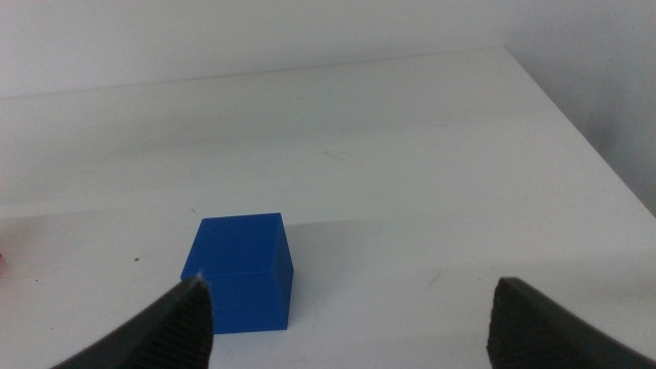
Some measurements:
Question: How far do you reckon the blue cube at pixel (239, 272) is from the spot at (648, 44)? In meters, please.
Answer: About 0.540 meters, straight-line.

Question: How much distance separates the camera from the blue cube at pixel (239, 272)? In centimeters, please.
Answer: Around 24.8 centimeters.

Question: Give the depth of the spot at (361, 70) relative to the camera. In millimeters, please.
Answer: 607 millimeters from the camera.

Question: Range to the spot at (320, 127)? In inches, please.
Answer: Roughly 19.2 inches from the viewpoint.

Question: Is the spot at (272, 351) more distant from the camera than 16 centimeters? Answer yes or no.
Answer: yes

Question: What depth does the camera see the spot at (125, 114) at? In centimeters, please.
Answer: 57.9 centimeters or so.

